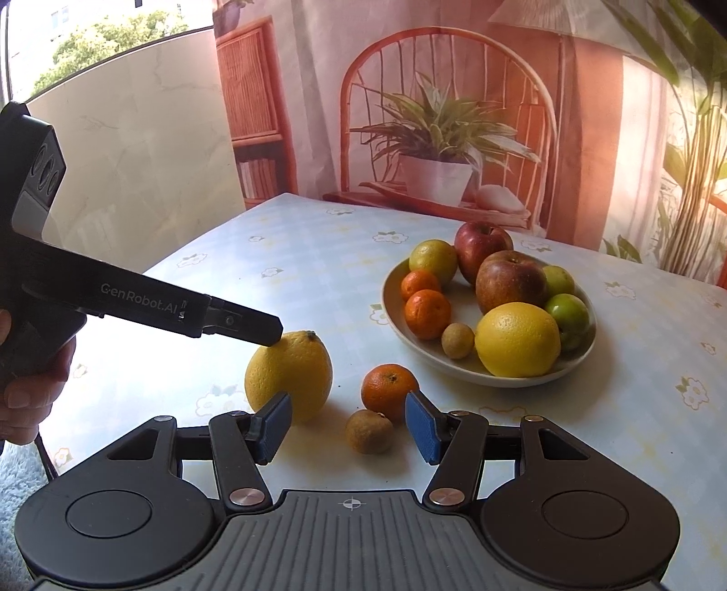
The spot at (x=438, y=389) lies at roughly two hundred thirty-four millimetres from the camera.
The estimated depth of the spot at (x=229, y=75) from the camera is six hundred fourteen millimetres.
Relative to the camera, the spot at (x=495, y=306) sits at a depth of two hundred forty-five millimetres.
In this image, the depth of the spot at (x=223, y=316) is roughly one hundred sixty-six millimetres.
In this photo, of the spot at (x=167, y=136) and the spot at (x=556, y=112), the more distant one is the spot at (x=167, y=136).
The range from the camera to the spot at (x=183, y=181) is eight hundred ninety-four millimetres.
